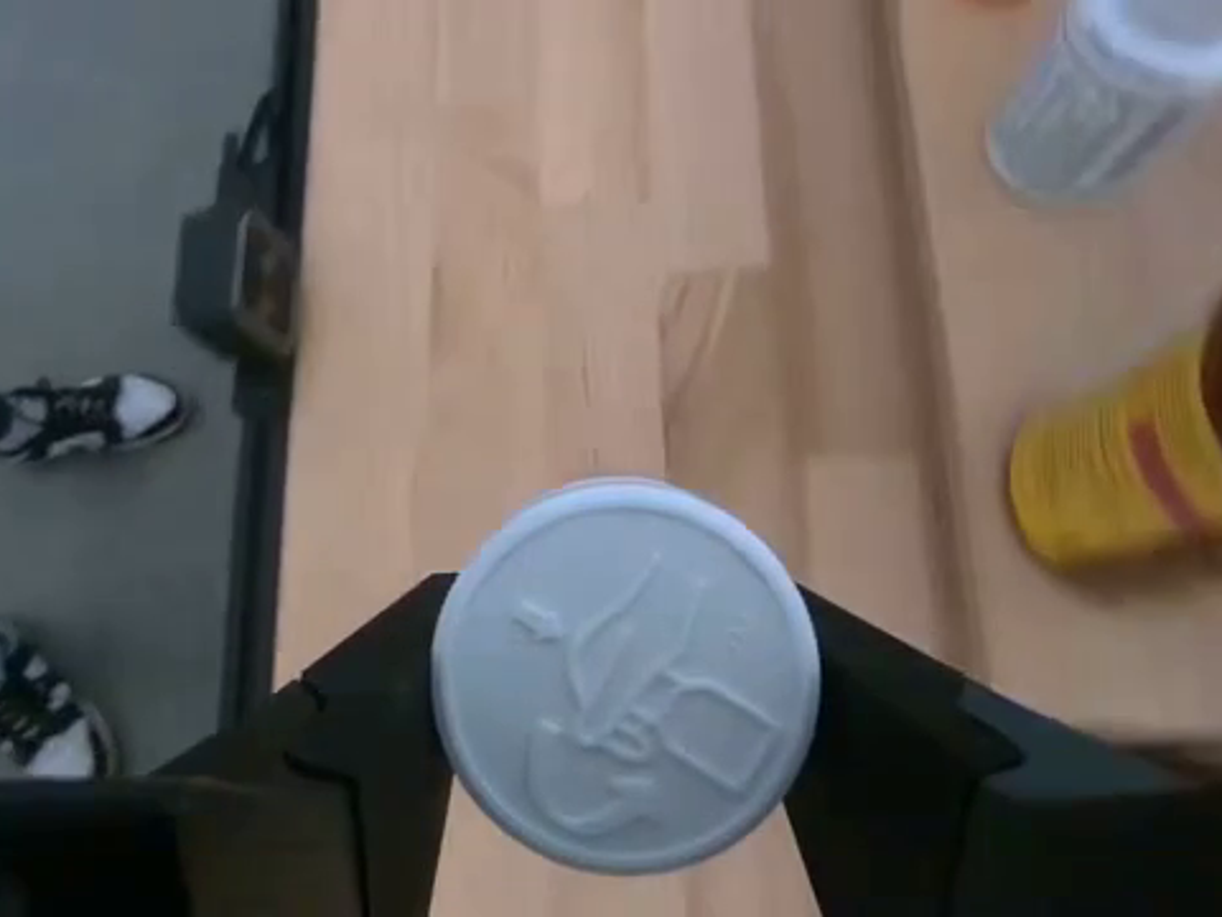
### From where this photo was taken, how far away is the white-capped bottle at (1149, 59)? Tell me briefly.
I'd say 216 mm.

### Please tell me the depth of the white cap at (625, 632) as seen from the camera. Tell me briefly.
It's 80 mm away.

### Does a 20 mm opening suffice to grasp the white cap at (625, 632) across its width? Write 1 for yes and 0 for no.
0

